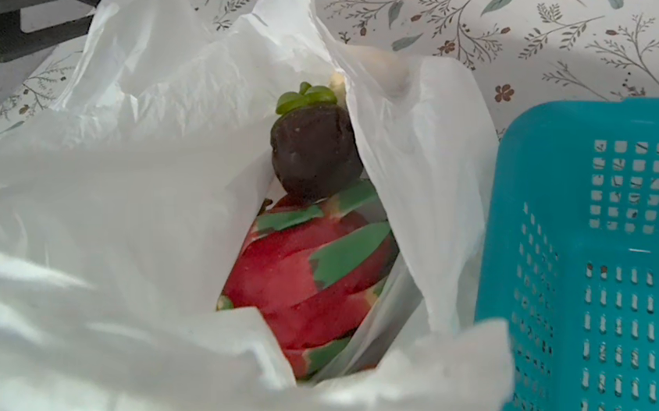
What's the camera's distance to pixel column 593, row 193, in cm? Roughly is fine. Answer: ~30 centimetres
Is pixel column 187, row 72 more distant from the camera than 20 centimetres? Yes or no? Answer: yes
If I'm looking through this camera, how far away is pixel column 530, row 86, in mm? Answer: ~396 millimetres
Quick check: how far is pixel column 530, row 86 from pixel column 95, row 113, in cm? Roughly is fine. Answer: ~30 centimetres
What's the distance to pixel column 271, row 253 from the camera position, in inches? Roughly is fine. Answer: ~12 inches
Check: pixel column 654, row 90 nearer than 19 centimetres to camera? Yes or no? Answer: no
